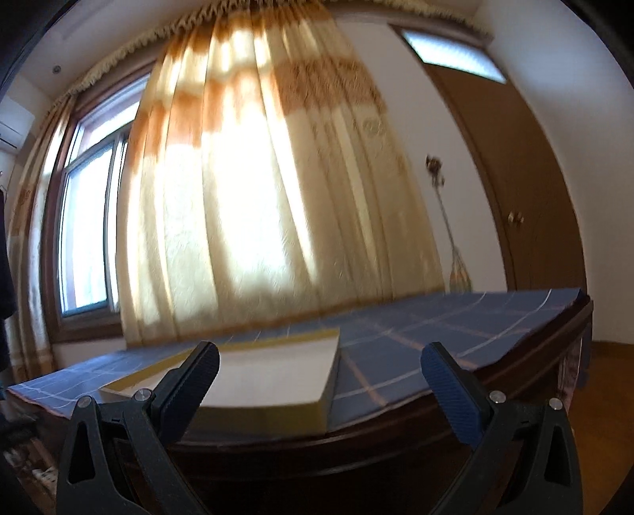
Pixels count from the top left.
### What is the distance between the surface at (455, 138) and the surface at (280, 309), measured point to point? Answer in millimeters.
1027 millimeters

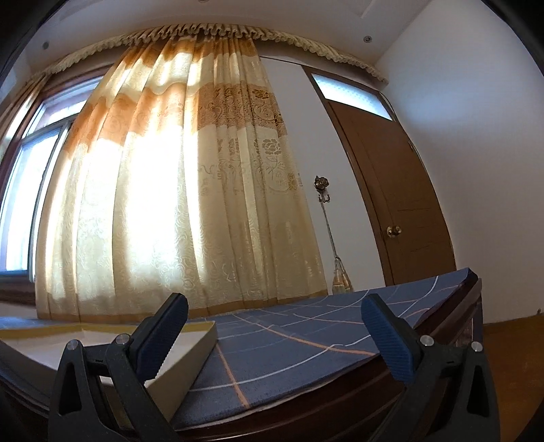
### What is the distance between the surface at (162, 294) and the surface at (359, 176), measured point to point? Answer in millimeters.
1064 millimeters

